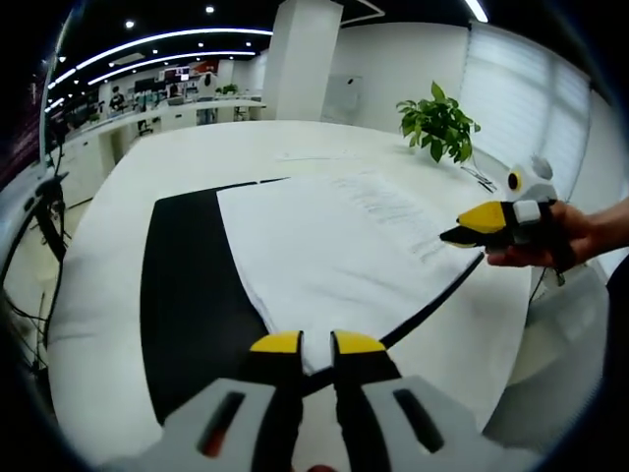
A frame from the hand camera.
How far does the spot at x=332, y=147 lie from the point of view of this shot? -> 626 mm.
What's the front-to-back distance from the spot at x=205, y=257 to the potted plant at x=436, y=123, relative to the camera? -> 464 mm.
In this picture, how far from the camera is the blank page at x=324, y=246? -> 238 mm.
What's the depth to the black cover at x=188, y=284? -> 170 mm.
